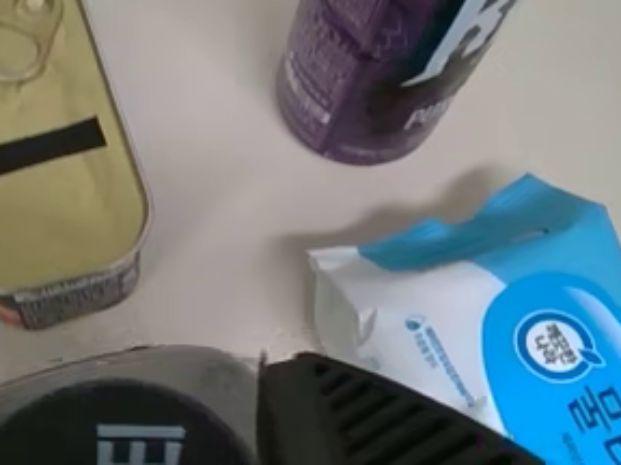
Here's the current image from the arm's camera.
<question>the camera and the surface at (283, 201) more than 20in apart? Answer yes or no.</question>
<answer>no</answer>
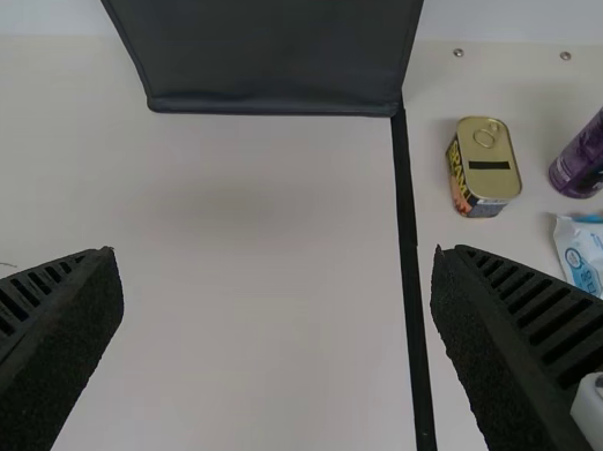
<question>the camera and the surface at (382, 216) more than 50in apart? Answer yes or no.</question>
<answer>no</answer>
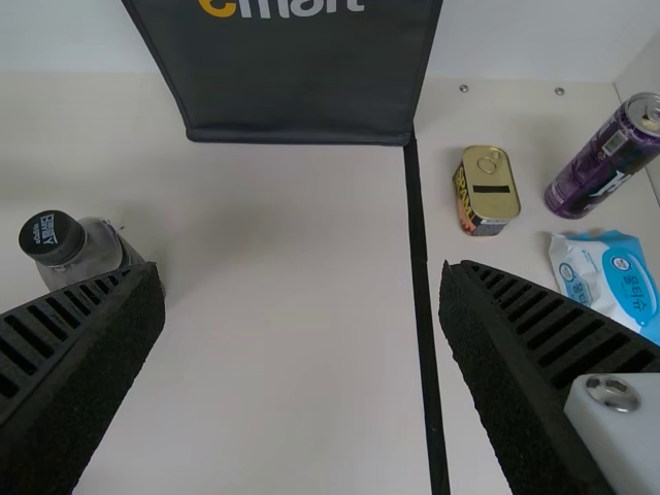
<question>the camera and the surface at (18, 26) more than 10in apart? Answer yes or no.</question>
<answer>yes</answer>
